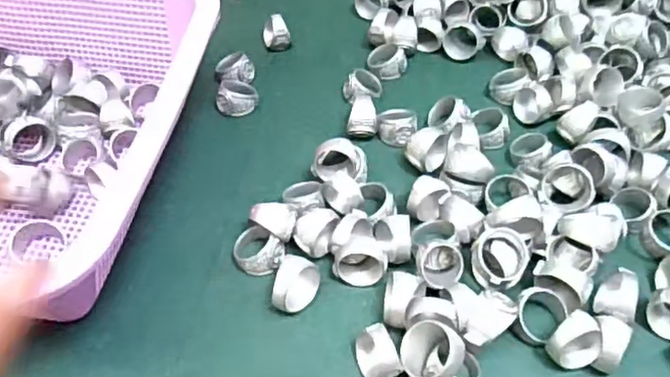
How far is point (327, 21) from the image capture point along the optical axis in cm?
46.4

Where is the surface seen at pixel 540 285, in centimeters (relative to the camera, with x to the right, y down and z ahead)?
(10.1, 4.7, 31.1)

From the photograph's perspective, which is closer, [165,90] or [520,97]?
[165,90]

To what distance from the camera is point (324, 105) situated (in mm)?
409

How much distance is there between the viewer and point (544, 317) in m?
0.313

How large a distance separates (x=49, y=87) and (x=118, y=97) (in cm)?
6.0

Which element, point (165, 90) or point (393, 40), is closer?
point (165, 90)

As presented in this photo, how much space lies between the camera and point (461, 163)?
349 millimetres

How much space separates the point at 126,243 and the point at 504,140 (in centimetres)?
22.8

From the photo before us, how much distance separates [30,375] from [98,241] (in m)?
0.088

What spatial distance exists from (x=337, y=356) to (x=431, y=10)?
248 millimetres

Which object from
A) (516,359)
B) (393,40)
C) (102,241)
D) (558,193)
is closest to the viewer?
(102,241)

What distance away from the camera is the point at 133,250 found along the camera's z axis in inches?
13.35

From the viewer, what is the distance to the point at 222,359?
30.5cm

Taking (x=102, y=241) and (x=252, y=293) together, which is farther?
(x=252, y=293)

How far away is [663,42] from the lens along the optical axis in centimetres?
40.5

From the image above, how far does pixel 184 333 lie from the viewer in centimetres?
31.4

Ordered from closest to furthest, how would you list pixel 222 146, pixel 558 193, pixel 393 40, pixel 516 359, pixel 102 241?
pixel 102 241 < pixel 516 359 < pixel 558 193 < pixel 222 146 < pixel 393 40

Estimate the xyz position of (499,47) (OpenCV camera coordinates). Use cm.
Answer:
(11.5, -9.9, 43.2)

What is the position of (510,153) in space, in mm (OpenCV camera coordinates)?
(106, -21, 377)

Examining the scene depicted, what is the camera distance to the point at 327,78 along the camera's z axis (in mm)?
426

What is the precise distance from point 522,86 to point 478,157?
7.1 cm

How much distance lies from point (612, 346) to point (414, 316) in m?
0.090
